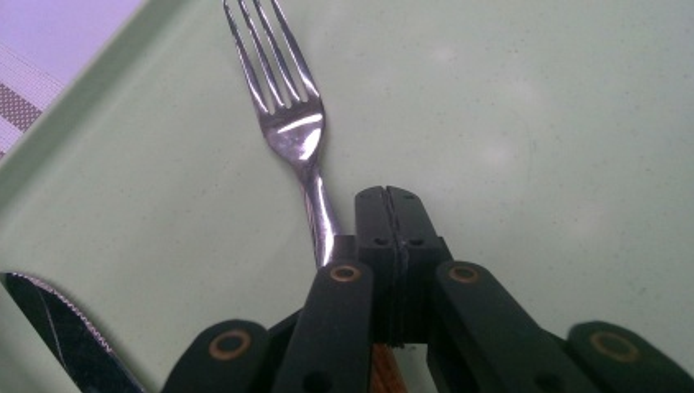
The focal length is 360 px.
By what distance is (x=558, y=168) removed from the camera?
0.378 feet

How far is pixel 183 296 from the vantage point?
0.393 feet

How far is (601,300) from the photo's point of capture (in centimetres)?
10.4

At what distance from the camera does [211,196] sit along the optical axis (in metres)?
0.128

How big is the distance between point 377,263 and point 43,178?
14.0 cm

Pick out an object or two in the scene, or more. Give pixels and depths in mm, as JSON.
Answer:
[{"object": "metal fork", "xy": [286, 115], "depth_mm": 132}, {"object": "knife", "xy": [61, 328], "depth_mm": 121}]

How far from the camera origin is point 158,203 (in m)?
0.130

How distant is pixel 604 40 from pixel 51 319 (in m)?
0.216

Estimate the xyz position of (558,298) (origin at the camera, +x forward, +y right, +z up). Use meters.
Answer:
(0.105, 0.063, -0.030)

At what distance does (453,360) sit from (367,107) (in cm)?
9.1

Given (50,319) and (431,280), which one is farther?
(50,319)

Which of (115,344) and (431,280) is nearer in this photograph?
(431,280)

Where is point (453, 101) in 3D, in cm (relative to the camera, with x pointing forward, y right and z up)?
(12.6, 3.8, 3.4)

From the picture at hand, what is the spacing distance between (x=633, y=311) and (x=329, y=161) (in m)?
0.103

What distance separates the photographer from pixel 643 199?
0.110 m

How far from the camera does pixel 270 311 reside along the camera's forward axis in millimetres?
115

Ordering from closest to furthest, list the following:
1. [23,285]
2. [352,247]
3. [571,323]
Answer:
[352,247] < [571,323] < [23,285]

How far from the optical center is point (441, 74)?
0.425 feet
